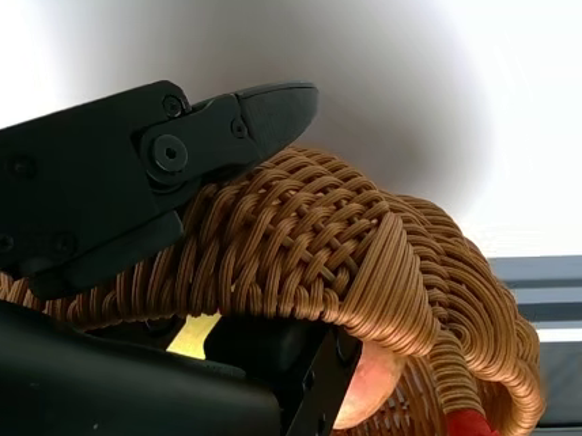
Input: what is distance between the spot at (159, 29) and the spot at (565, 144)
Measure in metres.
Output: Close to 0.196 metres.
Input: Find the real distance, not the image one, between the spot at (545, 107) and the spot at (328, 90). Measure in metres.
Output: Around 0.099 metres, point to point.
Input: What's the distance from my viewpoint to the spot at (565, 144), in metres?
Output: The spot at (565, 144) sits about 0.264 metres away.
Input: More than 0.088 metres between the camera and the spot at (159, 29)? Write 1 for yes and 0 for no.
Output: 1
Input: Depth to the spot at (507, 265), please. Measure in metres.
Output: I'd say 0.353 metres.
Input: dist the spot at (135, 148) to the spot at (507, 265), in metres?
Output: The distance is about 0.321 metres.
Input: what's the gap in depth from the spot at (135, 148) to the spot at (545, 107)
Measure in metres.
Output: My estimate is 0.162 metres.
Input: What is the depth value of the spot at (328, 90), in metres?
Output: 0.237 metres.
